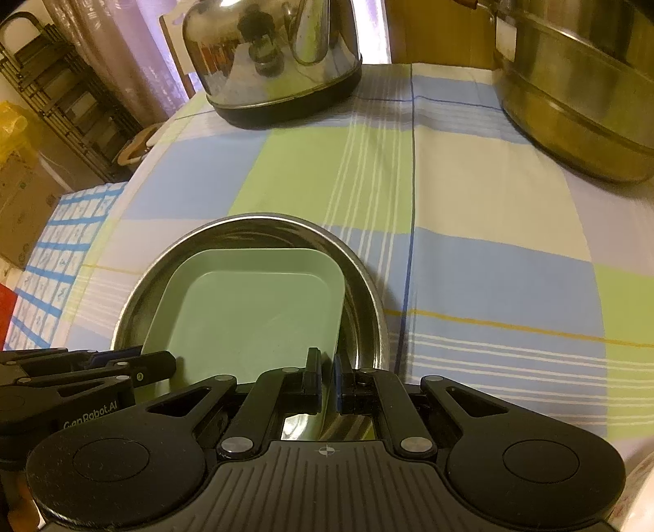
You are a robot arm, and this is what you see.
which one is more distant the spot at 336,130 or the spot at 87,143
The spot at 87,143.

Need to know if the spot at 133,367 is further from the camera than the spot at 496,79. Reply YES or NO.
NO.

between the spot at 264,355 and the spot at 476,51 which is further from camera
The spot at 476,51.

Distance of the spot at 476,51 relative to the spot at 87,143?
205.9 cm.

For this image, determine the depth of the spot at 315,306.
17.3 cm.

